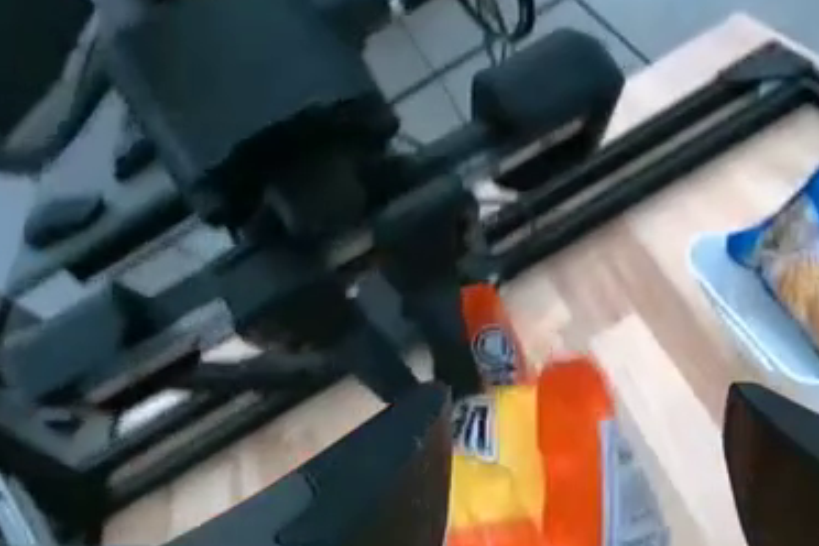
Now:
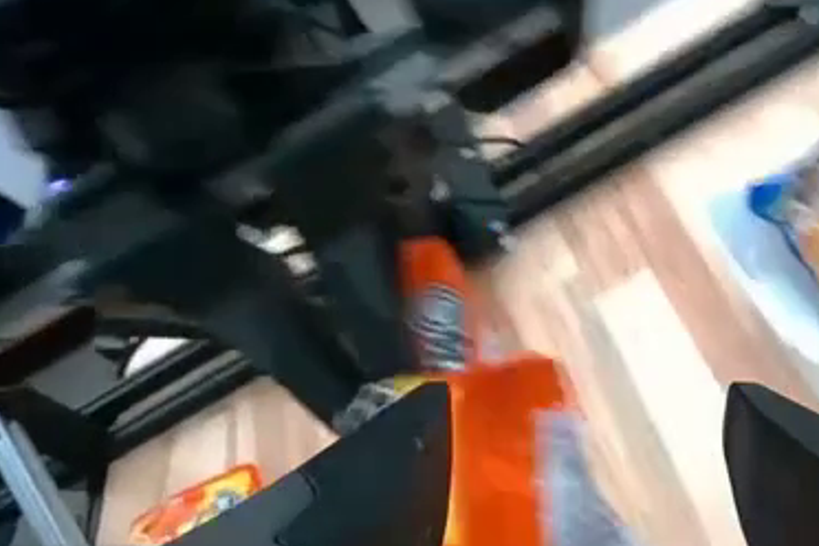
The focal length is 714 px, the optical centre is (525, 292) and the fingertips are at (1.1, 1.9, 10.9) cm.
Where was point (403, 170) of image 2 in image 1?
[472, 234]
